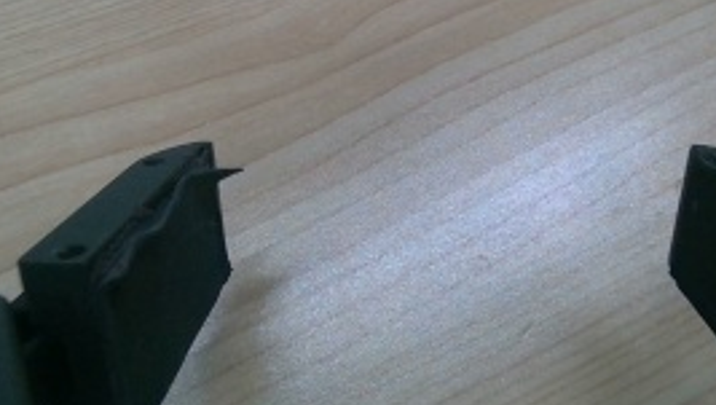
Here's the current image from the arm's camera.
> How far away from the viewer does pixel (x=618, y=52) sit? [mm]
142 mm.
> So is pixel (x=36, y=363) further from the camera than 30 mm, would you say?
Yes.
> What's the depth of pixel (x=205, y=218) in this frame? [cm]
9.4 cm.
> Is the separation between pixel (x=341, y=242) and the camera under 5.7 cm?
No.
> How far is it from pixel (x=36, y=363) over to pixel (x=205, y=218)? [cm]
3.2 cm.
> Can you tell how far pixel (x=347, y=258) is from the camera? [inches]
4.7 in.
